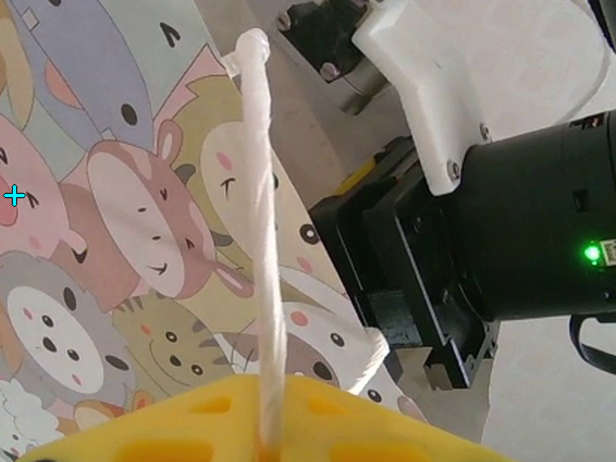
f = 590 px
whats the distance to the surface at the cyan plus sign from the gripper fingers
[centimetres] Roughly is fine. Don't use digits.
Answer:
Fourteen centimetres.
